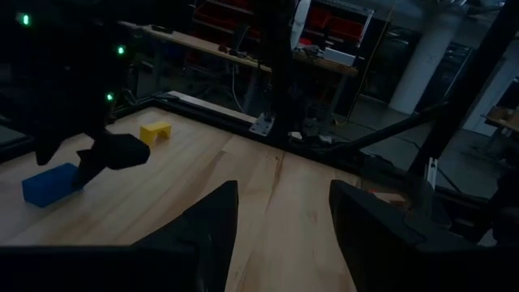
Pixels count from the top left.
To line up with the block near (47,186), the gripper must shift left.
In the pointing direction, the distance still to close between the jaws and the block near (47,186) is 7.7 in.
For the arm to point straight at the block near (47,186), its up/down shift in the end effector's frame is 4.1 in down.
